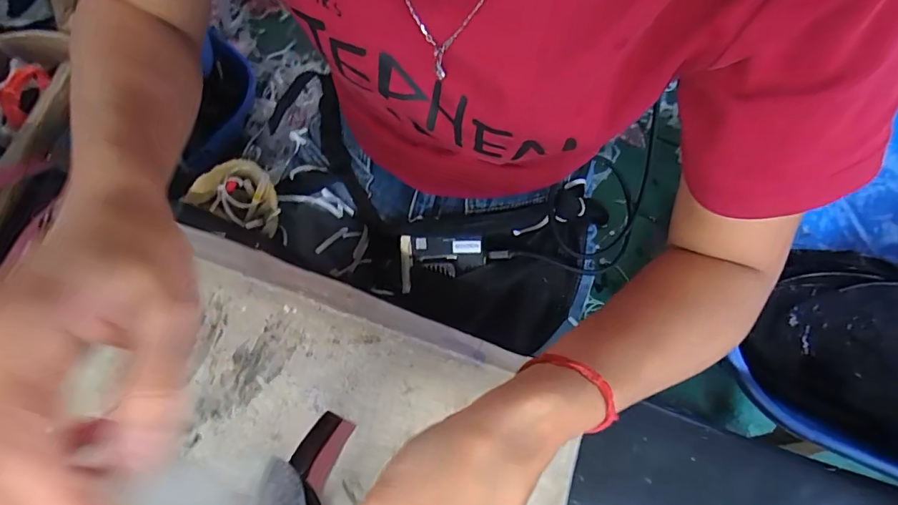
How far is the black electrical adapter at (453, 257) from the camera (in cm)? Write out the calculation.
Opposite edges: (412, 257), (486, 257)
Actual size ~ 6.6 cm
Size in pixels = 486 - 412 = 74 px
Focal length ~ 480 px
Distance = focal length * actual size / size in pixels = 480 * 6.6 / 74 = 42.8 cm
